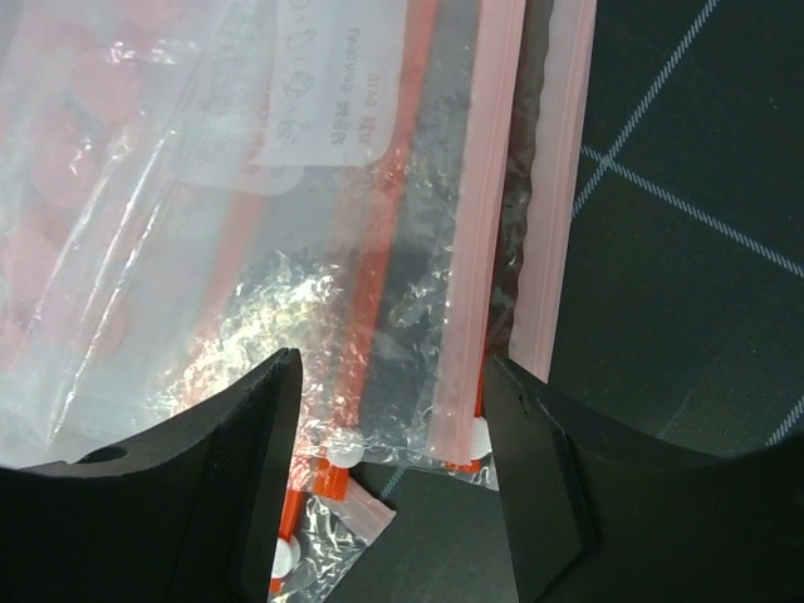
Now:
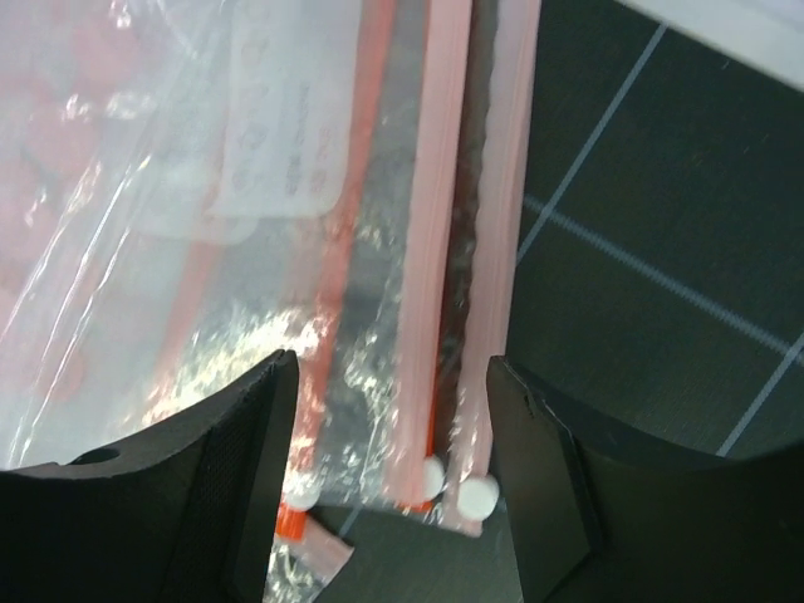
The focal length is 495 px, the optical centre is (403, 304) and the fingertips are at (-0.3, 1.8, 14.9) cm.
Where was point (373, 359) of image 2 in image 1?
[421, 315]
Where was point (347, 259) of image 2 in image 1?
[396, 209]
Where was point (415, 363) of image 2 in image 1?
[465, 319]
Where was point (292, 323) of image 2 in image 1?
[338, 275]
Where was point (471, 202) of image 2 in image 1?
[527, 151]
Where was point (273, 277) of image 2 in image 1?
[319, 227]
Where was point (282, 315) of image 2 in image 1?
[328, 267]
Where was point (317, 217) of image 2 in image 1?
[365, 166]
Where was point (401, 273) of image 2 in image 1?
[453, 224]
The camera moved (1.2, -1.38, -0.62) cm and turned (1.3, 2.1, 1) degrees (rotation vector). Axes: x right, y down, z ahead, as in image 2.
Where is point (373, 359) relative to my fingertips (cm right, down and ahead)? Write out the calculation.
Match in image 1: (421, 315)
Lens distortion: small
Without the rotation = (421, 315) rotated by (-1.3, -2.1, -1) degrees = (403, 326)
Parallax in y = 326 - 359 = -33 px
Pixels from centre = 326 - 304 = 22 px
Depth = (focal length × move down - pixels from centre × move ahead) / parallax = (495 × (-1.38) - 22 × (-0.62)) / (-33) = (-683.1 - (-13.64)) / (-33) = -669.46 / (-33) = 20.3 cm
Right of the camera = (x - centre x) × depth / focal length = (373 - 403) × 20.3 / 495 = -1.2 cm
Down from the camera = (y - centre y) × depth / focal length = (359 - 304) × 20.3 / 495 = 2.3 cm
From the fingertips = (right, down, depth) - fingertips = (-1.2, 2.3, 20.3) - (-0.3, 1.8, 14.9) = (-0.9, 0.5, 5.4) cm
Would the fingertips close on that exact spot? no
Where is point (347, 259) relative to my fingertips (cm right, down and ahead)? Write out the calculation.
Match in image 1: (396, 209)
Lens distortion: small
Without the rotation = (396, 209) rotated by (-1.3, -2.1, -1) degrees = (376, 221)
Parallax in y = 221 - 259 = -38 px
Pixels from centre = 221 - 304 = -83 px
Depth = (focal length × move down - pixels from centre × move ahead) / parallax = (495 × (-1.38) - (-83) × (-0.62)) / (-38) = (-683.1 - 51.46) / (-38) = -734.56 / (-38) = 19.3 cm
Right of the camera = (x - centre x) × depth / focal length = (347 - 403) × 19.3 / 495 = -2.2 cm
Down from the camera = (y - centre y) × depth / focal length = (259 - 304) × 19.3 / 495 = -1.8 cm
From the fingertips = (right, down, depth) - fingertips = (-2.2, -1.8, 19.3) - (-0.3, 1.8, 14.9) = (-1.9, -3.6, 4.4) cm
Would the fingertips close on that exact spot? no
